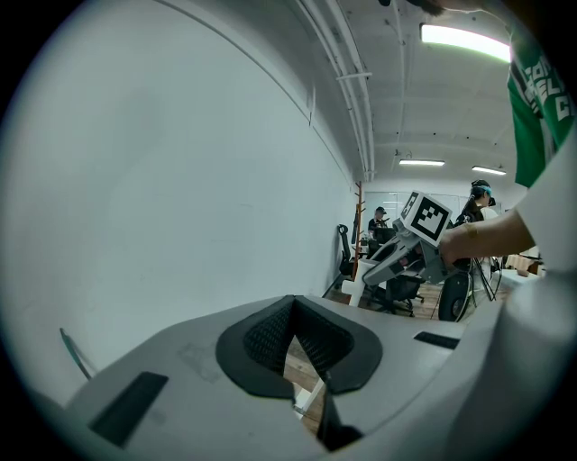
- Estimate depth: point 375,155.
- About 3568 millimeters
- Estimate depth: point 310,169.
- About 1199 millimeters
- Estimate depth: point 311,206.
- About 1247 millimeters
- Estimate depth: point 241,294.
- About 622 millimeters
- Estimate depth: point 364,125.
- About 1780 millimeters
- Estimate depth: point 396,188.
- About 3398 millimeters
